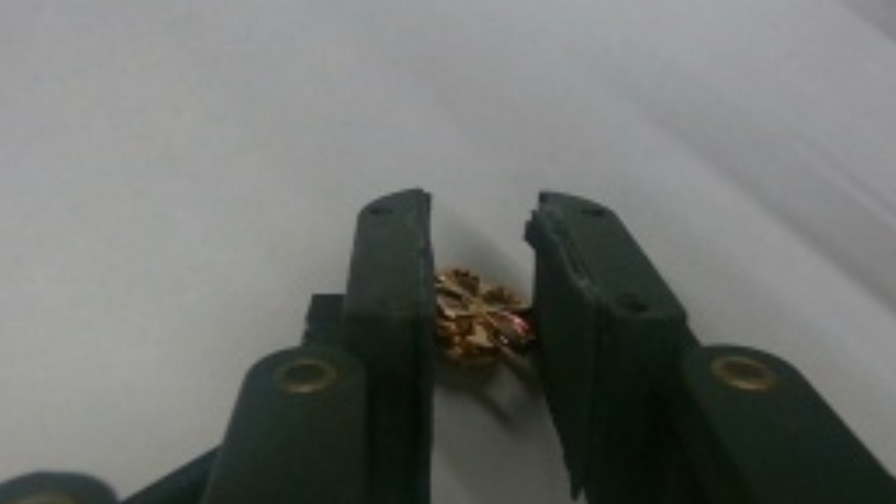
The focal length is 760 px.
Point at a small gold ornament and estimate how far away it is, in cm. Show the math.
Position in the image: (484, 330)
Endpoints: (486, 285), (486, 365)
Apparent size = 365 − 285 = 80 px
True size ≈ 1.0 cm
Depth = focal length × true size / apparent size = 760 × 1.0 / 80 = 9.5 cm
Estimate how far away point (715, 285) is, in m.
0.12
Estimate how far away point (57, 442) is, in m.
0.11
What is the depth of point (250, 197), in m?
0.12
